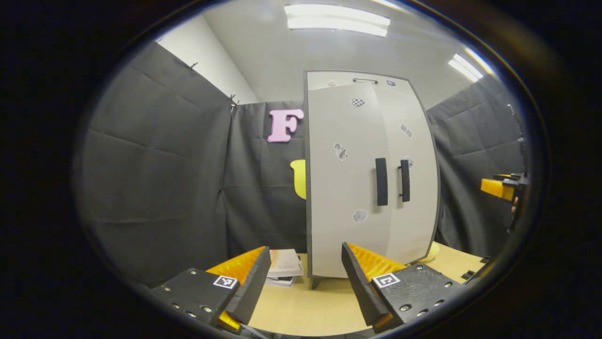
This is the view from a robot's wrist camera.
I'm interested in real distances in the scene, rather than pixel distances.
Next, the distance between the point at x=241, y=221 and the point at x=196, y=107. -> Roughly 104.6 centimetres.
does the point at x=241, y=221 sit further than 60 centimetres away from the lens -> Yes
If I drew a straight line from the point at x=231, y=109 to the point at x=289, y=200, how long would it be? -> Around 114.8 centimetres, point to point.
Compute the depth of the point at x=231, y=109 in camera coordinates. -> Its depth is about 128.2 centimetres.
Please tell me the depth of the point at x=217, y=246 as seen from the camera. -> Roughly 87.0 centimetres from the viewpoint.
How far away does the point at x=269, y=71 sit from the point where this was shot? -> About 231.3 centimetres from the camera.
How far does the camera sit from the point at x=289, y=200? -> Close to 111.1 centimetres.
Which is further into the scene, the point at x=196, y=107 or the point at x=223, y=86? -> the point at x=223, y=86
